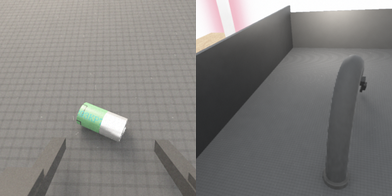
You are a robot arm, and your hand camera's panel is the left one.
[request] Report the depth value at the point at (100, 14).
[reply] 31.0cm
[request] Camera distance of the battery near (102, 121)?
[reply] 16.0cm
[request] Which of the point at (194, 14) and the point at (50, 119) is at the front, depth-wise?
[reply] The point at (50, 119)
